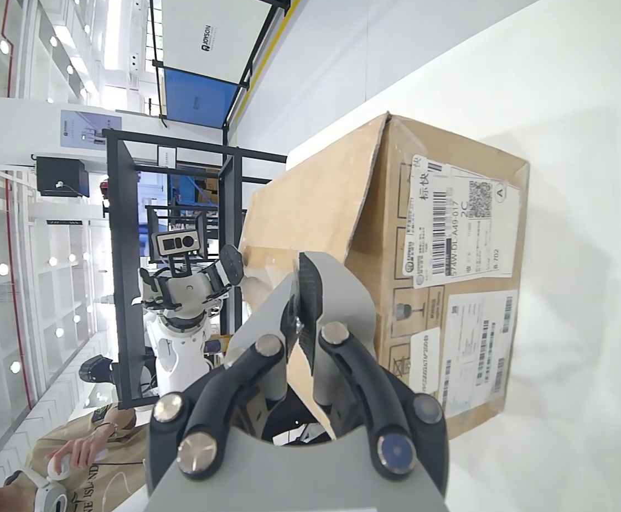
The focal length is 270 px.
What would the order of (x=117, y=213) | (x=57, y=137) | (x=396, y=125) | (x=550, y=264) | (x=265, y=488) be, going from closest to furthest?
(x=265, y=488) → (x=396, y=125) → (x=550, y=264) → (x=117, y=213) → (x=57, y=137)

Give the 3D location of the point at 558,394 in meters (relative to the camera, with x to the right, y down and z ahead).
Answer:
(0.206, 0.116, 0.208)

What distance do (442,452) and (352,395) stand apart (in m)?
0.027

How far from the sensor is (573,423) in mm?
196

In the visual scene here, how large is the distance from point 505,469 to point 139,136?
93.6cm

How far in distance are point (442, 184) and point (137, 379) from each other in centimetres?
99.8

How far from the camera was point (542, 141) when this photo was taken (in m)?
0.215

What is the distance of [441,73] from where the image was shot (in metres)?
0.298

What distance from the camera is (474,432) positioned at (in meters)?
0.275

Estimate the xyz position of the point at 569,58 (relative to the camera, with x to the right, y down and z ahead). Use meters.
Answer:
(0.204, -0.155, 0.190)

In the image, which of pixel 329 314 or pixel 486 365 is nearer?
pixel 329 314

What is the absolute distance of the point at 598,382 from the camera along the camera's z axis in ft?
0.603

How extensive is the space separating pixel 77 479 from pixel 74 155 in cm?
395.1

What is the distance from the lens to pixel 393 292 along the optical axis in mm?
172

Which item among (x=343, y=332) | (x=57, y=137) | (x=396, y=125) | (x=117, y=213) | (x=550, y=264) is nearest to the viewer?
(x=343, y=332)

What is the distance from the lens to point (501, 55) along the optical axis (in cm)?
23.8

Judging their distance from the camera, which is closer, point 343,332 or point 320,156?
point 343,332

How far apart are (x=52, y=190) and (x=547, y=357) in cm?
467.4

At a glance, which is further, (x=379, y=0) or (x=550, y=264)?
(x=379, y=0)

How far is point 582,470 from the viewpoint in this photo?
0.187m

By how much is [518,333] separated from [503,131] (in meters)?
0.189

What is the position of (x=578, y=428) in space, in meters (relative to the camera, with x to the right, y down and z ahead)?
(0.213, 0.137, 0.194)

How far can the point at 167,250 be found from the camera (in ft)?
1.370
